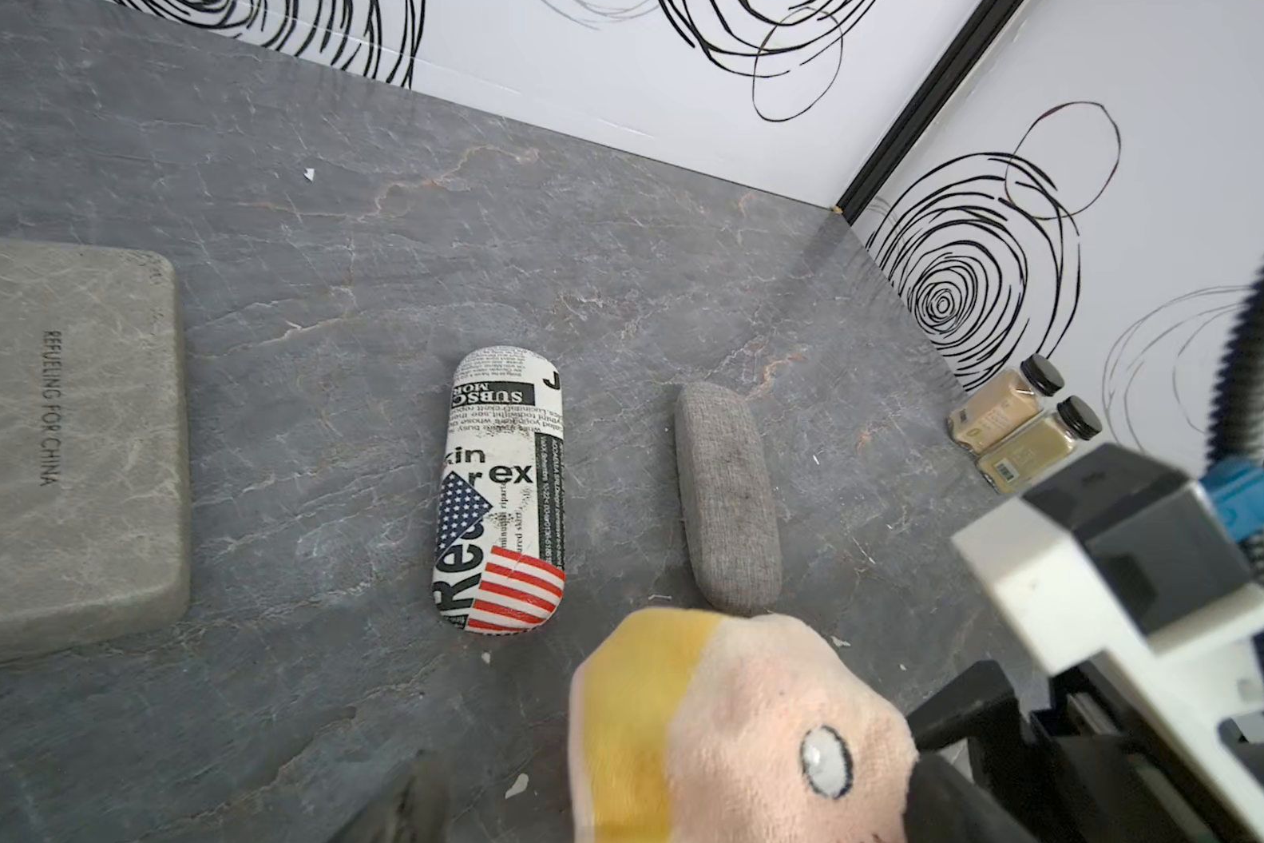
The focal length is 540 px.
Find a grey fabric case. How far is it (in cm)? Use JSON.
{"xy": [728, 495], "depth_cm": 34.1}
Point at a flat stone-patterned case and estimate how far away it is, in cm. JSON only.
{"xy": [53, 447], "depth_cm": 19.0}
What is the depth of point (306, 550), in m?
0.242
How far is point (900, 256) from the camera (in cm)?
80.6
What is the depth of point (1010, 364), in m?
0.698
